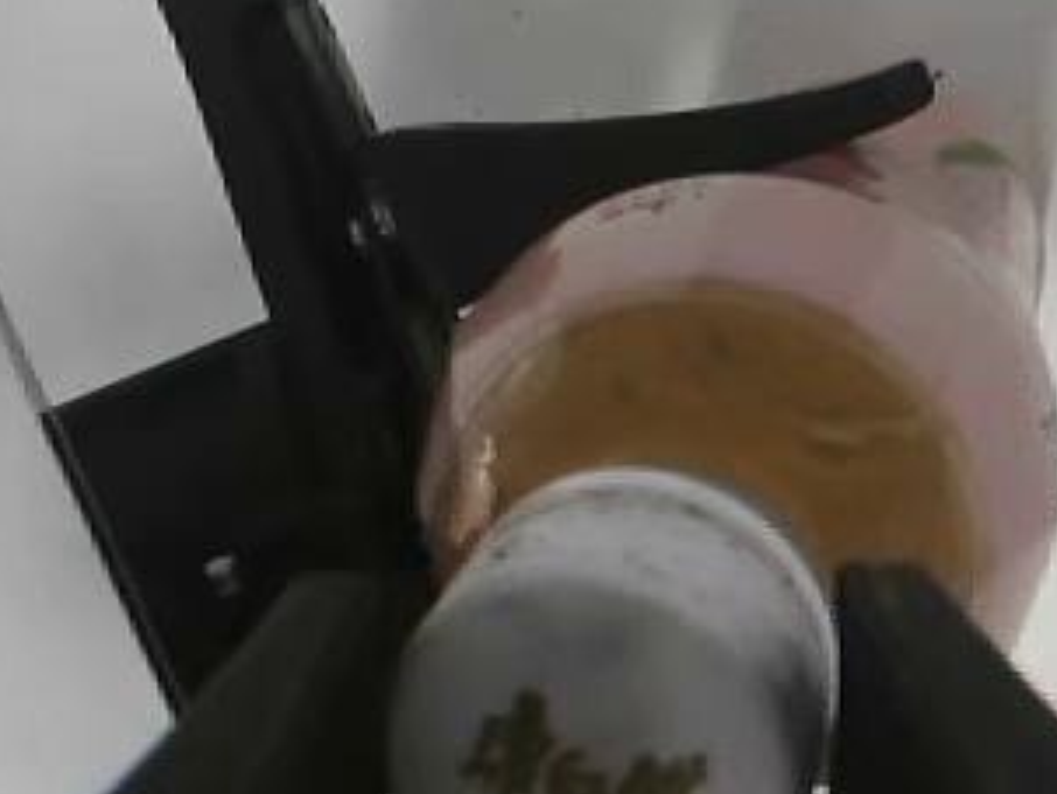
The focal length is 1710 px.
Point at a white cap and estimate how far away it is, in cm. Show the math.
Position in the image: (610, 715)
Edges: (413, 641), (811, 785)
Apparent span = √((811 − 413)² + (785 − 641)²) = 423 px
True span ≈ 2.7 cm
Distance from the camera = focal length × true span ÷ apparent span = 1710 × 2.7 ÷ 423 = 10.9 cm
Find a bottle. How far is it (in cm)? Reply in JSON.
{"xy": [736, 386], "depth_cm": 14.6}
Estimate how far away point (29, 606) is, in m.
0.14
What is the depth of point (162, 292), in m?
0.36
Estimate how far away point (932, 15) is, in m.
0.32
